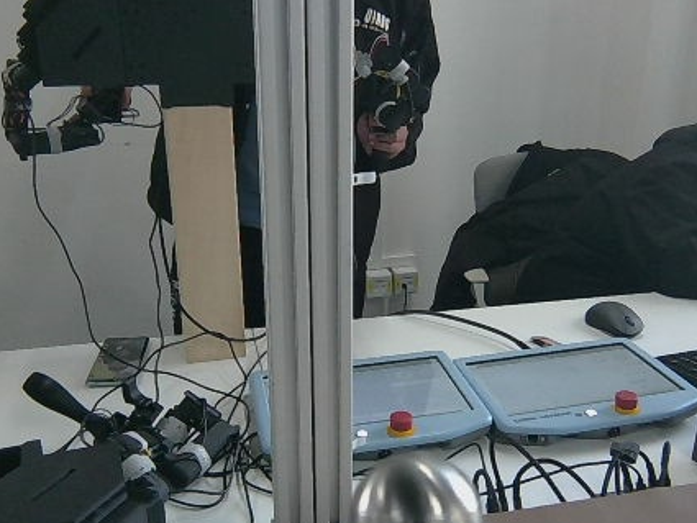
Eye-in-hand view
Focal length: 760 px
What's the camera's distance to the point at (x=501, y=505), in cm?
The depth is 78.4 centimeters.
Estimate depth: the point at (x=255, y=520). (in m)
Maybe 0.835 meters.
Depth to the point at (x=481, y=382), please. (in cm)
Looks like 107.2 centimeters.
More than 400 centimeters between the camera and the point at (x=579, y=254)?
No.
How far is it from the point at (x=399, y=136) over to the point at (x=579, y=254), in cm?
Around 58.3 centimeters, point to point.
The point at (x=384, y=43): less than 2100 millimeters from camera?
Yes.
